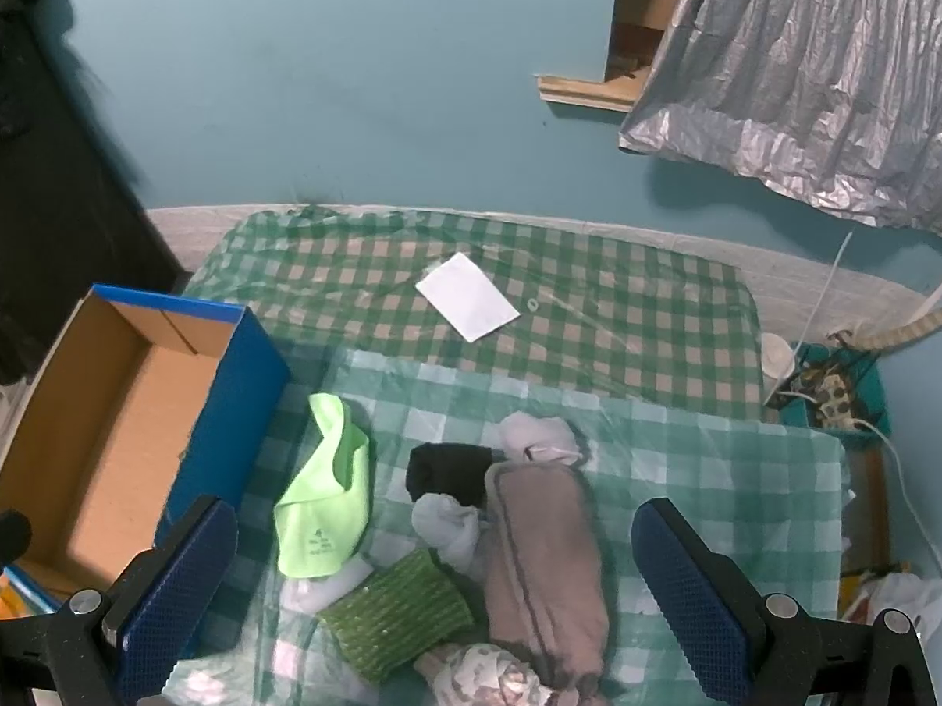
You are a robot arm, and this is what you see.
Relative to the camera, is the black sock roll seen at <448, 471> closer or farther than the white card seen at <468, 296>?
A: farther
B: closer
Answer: B
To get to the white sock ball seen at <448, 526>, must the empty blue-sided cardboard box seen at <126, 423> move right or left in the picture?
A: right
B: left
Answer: A
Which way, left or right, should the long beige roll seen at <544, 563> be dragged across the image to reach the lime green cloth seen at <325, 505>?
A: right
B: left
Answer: B
